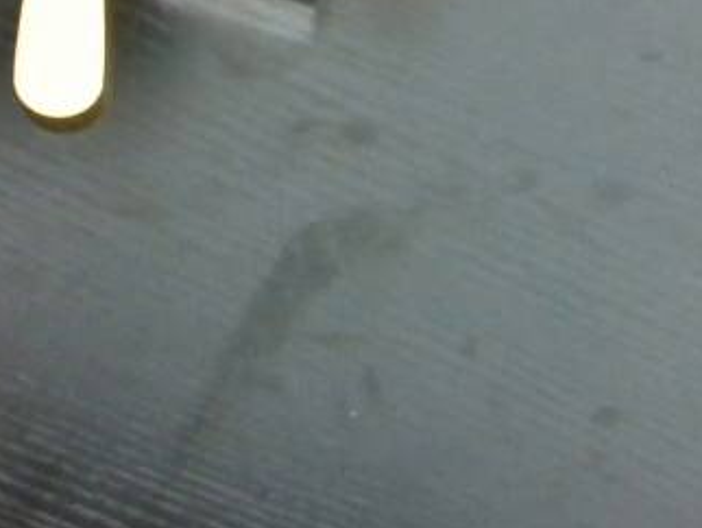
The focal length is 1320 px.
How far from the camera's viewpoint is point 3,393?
33.0 centimetres

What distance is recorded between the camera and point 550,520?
1.096ft

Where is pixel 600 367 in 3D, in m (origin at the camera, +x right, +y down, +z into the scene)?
(0.068, 0.028, 0.356)

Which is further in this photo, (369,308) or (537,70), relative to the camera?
(537,70)

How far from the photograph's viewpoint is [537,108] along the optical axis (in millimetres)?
393

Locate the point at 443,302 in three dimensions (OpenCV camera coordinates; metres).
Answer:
(0.025, 0.010, 0.359)

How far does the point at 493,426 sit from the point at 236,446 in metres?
0.067

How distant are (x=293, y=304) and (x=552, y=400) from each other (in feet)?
0.242

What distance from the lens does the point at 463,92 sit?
15.42 inches

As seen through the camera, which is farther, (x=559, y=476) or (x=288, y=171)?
(x=288, y=171)

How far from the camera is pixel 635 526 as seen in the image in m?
0.336

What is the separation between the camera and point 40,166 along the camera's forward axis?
360mm

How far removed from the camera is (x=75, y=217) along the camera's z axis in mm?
355

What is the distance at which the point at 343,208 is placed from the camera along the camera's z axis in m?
0.368

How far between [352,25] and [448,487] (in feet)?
0.475

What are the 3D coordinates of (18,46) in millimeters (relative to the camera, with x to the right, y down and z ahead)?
(-91, -60, 370)

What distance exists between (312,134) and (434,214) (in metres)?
0.042

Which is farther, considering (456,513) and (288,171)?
(288,171)

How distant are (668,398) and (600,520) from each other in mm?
41

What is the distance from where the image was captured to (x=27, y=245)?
0.349 m

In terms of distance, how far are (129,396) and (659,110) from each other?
181 millimetres
